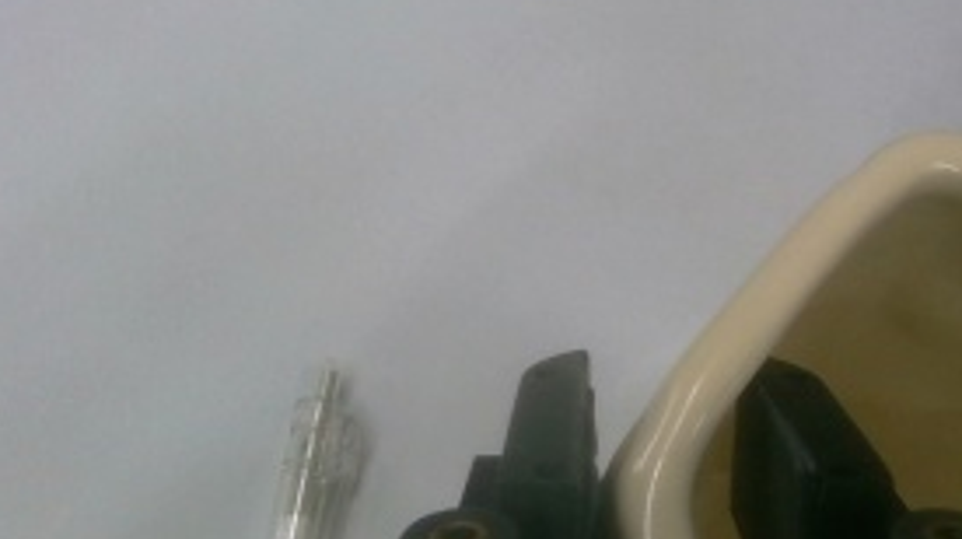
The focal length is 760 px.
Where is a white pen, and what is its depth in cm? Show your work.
Location: (327, 449)
Endpoints: (277, 509), (341, 523)
Apparent span = √((341 − 277)² + (523 − 509)²) = 66 px
Physical span ≈ 1.5 cm
Depth = focal length × physical span / apparent span = 760 × 1.5 / 66 = 17.3 cm
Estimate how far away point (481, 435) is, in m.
0.19
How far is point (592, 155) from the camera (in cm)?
23.3
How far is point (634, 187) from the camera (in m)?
0.23
